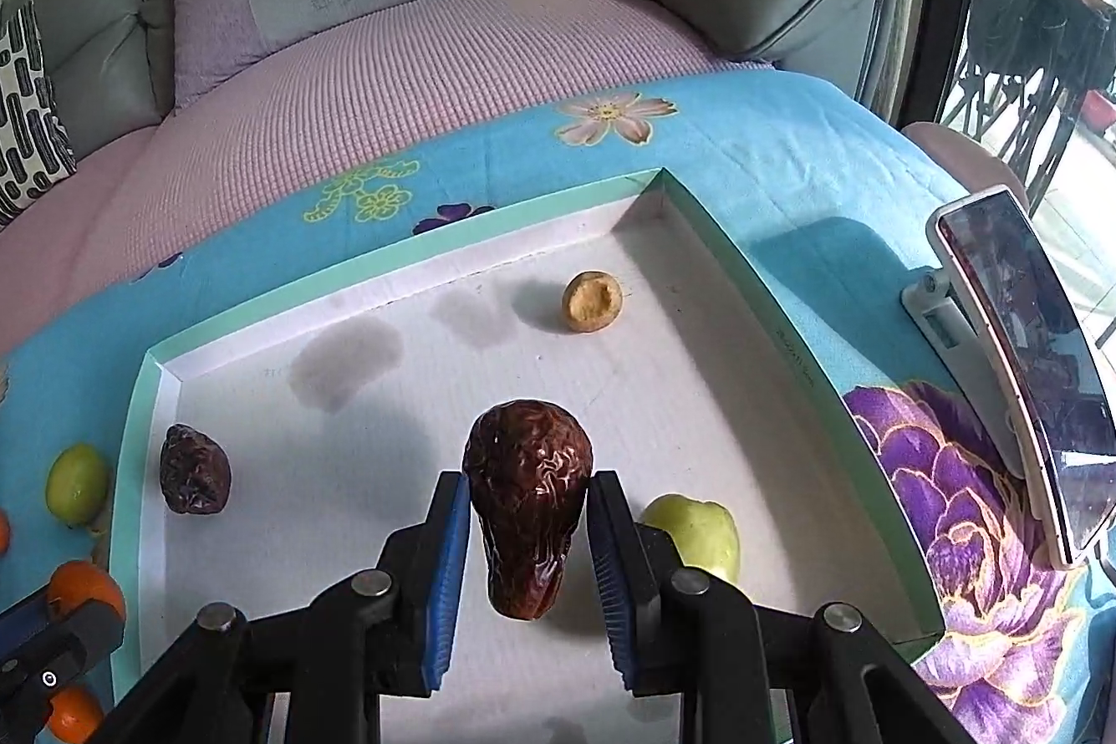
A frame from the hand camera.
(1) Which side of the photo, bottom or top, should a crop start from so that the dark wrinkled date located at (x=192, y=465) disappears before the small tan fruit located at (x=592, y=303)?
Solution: Bottom
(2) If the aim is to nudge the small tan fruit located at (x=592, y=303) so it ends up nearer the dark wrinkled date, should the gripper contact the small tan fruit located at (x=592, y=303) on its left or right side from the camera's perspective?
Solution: Right
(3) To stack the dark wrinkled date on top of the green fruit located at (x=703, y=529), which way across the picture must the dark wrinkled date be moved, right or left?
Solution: Right
